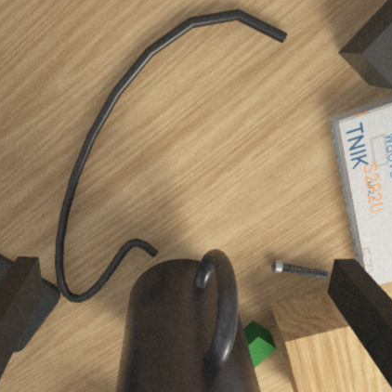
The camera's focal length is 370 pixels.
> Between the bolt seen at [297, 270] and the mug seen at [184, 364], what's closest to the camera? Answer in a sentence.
Pretty sure it's the mug.
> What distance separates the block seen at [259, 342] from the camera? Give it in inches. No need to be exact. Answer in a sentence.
I'd say 11 inches.
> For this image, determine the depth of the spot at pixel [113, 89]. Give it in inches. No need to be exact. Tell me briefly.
Estimated at 8 inches.
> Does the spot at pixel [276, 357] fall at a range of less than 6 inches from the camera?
no
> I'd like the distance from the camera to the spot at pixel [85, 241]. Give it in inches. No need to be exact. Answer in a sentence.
It's roughly 10 inches from the lens.
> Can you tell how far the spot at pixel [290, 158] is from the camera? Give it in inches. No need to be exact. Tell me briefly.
10 inches.
